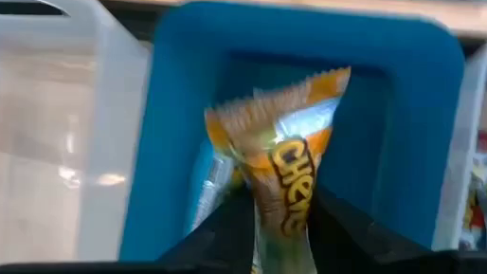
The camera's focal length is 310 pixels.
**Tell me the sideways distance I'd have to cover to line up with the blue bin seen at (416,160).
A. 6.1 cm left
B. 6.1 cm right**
B

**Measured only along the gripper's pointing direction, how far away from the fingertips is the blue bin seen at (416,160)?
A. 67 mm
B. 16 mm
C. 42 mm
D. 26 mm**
D

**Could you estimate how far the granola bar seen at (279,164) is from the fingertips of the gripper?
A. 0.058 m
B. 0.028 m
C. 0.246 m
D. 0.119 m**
B

